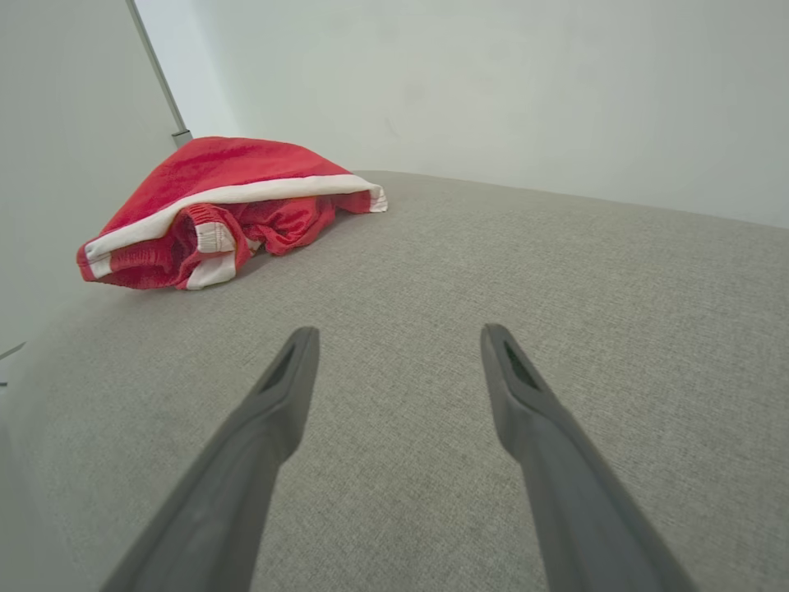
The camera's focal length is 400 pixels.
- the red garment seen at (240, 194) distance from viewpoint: 13.4 in
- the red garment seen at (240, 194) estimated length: 9.2 in
